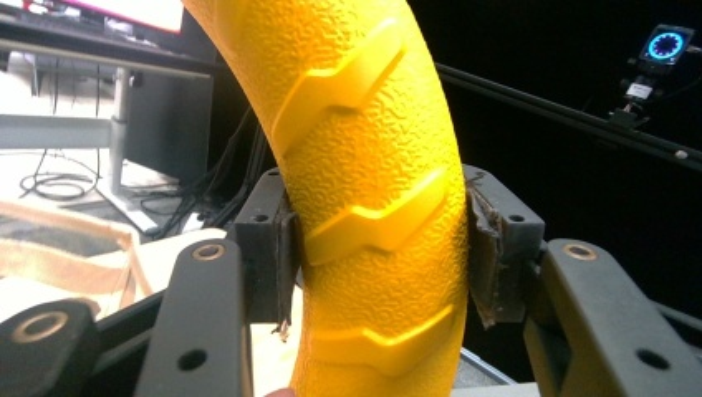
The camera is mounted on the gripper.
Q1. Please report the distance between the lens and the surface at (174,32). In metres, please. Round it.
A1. 1.53

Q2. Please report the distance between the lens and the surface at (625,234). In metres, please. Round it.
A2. 0.92

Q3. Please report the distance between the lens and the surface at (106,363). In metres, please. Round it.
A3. 0.06

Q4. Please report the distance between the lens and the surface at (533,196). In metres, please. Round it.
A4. 1.01

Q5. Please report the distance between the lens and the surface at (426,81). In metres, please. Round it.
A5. 0.08

